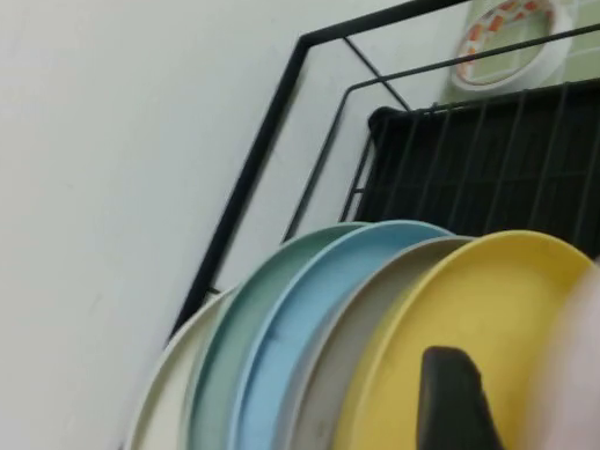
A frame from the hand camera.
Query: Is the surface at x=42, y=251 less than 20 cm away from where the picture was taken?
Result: No.
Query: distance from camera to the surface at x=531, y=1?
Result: Around 54.4 cm.
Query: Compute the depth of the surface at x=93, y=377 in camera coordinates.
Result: Around 37.9 cm.
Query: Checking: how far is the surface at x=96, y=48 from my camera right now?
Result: Around 39.7 cm.
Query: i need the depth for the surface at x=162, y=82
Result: Around 42.7 cm.
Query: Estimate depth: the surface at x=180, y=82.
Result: Around 43.6 cm.
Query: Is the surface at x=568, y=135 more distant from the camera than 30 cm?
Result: Yes.
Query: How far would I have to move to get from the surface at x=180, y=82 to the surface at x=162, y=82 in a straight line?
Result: Around 1.3 cm.
